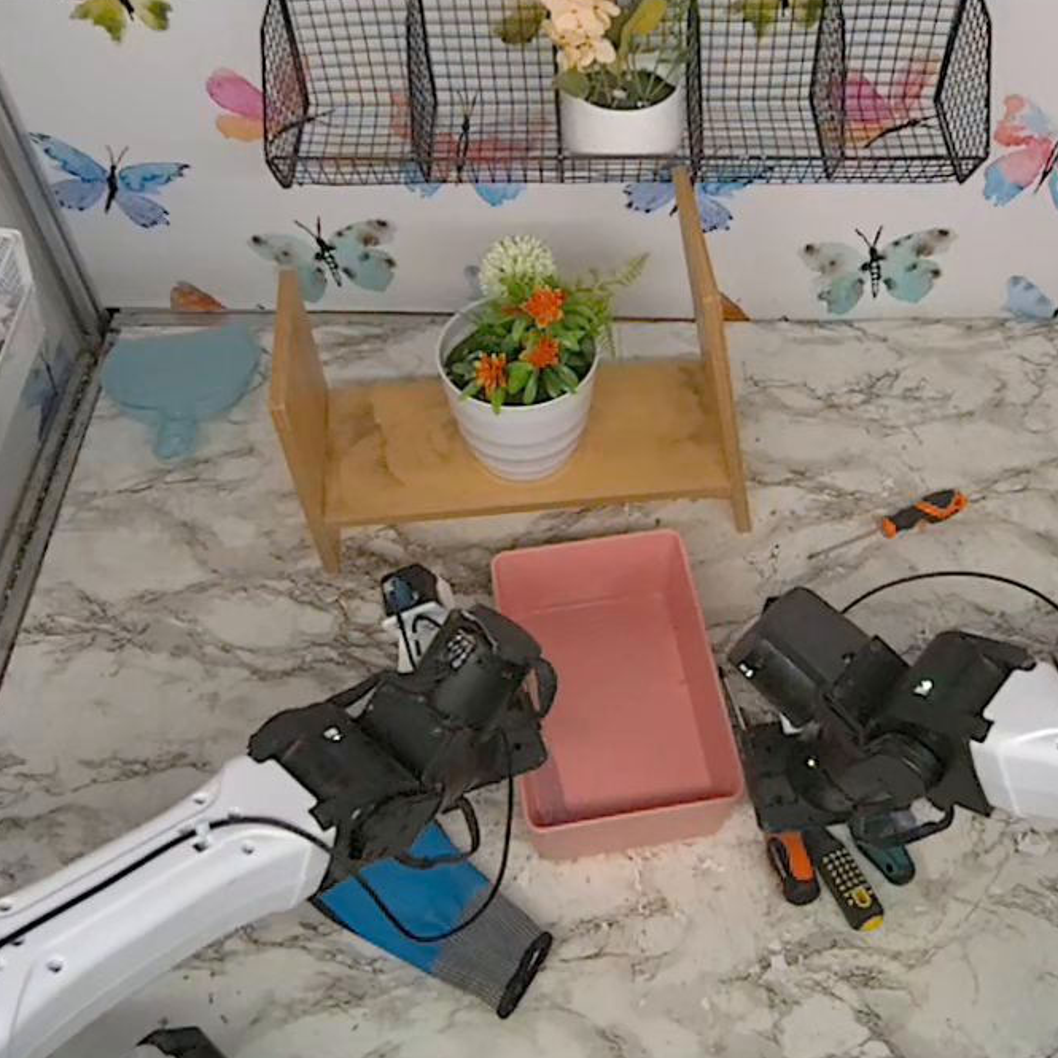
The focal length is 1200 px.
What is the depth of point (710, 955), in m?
0.84
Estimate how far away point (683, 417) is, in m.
1.06
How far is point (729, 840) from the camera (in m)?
0.90
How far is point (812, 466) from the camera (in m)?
1.12
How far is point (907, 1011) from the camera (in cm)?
82.2
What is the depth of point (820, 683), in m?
0.66
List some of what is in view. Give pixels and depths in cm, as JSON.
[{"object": "wooden desktop shelf", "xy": [373, 449], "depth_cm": 103.5}, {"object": "white pot orange flowers", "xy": [521, 358], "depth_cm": 90.1}]
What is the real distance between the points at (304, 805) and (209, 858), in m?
0.05
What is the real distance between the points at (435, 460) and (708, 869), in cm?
40.0
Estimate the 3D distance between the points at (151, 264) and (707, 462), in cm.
61.6
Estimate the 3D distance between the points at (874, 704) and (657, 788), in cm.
31.3
